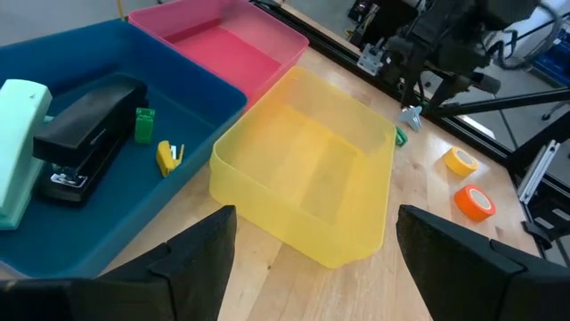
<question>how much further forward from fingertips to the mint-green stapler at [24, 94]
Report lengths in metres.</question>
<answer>0.141 metres</answer>
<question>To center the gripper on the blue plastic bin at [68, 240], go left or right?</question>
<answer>Left</answer>
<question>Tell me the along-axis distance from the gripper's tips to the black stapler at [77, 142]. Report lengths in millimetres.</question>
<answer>111 millimetres</answer>
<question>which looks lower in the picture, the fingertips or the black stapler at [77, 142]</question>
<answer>The fingertips</answer>
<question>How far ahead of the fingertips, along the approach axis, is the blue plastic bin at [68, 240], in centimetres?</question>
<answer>9.8 centimetres</answer>
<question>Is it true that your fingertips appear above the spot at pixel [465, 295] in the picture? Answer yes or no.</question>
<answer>Yes</answer>
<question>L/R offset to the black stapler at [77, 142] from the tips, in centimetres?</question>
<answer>16.8 centimetres left</answer>
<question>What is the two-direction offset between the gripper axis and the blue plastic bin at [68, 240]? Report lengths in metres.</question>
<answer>0.187 metres left; 0.081 metres down</answer>
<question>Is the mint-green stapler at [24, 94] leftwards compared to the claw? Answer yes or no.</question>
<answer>Yes</answer>
